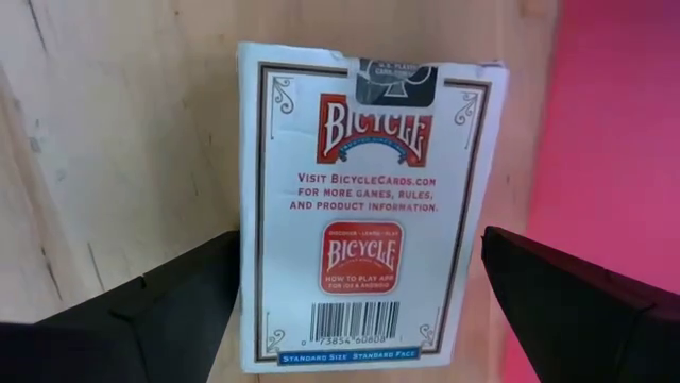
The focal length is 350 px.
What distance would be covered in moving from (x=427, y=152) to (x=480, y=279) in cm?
6.5

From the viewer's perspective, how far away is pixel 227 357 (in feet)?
0.394

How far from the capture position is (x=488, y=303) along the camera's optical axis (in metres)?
0.130

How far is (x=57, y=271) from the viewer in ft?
0.340

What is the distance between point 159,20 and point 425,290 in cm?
10.1

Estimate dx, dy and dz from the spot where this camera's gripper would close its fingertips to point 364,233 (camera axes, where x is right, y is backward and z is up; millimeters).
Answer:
(-3, 18, 7)

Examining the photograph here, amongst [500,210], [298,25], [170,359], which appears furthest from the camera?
[500,210]

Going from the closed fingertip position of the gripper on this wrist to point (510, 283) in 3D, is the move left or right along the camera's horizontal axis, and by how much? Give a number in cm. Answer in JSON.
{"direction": "right", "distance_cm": 3.6}

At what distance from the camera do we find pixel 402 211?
91mm

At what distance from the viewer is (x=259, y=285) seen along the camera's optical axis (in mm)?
92

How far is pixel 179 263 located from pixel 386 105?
61mm

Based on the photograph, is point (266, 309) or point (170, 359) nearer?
point (170, 359)

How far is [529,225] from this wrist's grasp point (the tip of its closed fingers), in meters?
0.059

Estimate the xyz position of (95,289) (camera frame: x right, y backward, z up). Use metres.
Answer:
(-0.075, -0.107, -0.031)

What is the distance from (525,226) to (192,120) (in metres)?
0.114

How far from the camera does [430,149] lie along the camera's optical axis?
0.284 ft

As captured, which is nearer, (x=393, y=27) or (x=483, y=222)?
(x=393, y=27)

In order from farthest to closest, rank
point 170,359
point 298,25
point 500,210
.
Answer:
point 500,210, point 298,25, point 170,359

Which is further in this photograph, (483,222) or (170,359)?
(483,222)

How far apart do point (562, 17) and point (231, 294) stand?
0.125 metres

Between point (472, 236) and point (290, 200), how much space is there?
51mm

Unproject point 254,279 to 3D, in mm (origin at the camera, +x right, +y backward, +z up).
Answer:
(-22, -91, -24)

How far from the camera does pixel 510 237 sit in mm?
95

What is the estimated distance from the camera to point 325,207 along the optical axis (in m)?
0.088

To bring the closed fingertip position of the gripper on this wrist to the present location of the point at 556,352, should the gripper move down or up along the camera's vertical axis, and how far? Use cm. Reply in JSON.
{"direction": "down", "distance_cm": 1.9}

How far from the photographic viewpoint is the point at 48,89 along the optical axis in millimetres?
89

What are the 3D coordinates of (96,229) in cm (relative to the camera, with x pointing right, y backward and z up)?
(-7.1, -10.1, -1.2)
